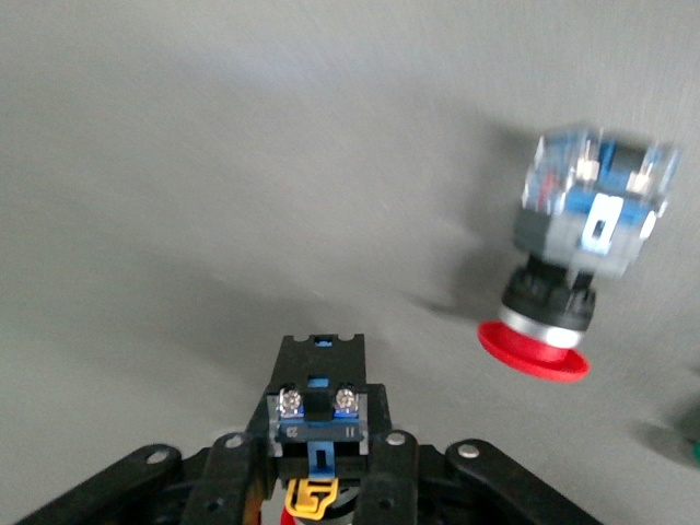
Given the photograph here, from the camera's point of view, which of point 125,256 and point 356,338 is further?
point 125,256

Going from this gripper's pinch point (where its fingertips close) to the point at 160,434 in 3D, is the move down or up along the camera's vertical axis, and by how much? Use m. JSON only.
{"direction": "down", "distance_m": 0.025}

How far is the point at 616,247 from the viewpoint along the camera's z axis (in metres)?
0.127

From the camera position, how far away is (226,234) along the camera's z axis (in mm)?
179

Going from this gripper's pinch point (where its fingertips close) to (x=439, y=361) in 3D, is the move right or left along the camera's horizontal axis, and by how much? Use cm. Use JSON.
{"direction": "right", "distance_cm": 4.8}

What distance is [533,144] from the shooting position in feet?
0.503

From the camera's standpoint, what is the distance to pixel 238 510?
85 mm

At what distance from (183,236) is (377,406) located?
4.27 inches

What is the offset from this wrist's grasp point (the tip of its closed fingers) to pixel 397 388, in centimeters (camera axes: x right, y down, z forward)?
(3.1, -0.7, 3.0)

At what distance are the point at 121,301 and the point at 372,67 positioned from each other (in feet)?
0.495

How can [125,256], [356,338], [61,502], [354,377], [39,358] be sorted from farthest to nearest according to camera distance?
[39,358] > [125,256] > [356,338] > [354,377] > [61,502]

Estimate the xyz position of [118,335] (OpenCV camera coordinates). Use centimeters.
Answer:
(-11.3, 3.3, 20.2)

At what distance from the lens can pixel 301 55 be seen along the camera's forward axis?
5.99 inches

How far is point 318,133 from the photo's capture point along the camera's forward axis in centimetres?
16.1

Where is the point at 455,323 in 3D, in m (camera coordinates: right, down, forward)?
(0.043, 0.024, 0.180)

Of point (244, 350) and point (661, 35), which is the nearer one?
point (661, 35)

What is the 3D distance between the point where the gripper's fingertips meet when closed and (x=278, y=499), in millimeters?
90

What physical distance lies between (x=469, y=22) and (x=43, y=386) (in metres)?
0.259

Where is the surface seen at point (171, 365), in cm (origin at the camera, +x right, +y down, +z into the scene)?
(-8.8, 4.8, 20.4)

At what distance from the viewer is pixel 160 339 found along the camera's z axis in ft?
0.657

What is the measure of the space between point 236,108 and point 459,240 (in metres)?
0.100

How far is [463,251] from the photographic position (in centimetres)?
16.9

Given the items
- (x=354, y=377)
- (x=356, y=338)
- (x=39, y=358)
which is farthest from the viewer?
(x=39, y=358)

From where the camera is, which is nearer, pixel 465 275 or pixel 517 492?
pixel 517 492

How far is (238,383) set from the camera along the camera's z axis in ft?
0.667

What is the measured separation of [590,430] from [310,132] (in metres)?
0.178

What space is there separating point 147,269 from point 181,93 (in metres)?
0.077
